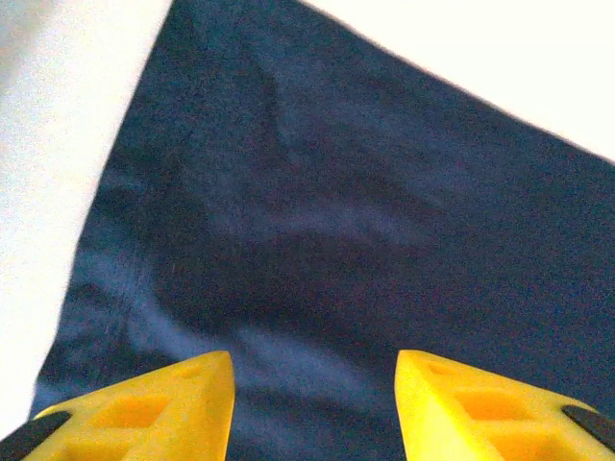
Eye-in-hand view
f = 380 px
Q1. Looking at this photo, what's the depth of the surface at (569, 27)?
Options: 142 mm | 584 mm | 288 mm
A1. 142 mm

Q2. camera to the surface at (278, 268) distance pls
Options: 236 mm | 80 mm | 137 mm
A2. 137 mm

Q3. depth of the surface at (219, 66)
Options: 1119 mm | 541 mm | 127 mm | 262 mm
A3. 127 mm

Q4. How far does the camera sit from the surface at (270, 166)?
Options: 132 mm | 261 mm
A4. 132 mm

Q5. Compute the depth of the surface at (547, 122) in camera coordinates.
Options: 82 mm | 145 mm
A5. 145 mm

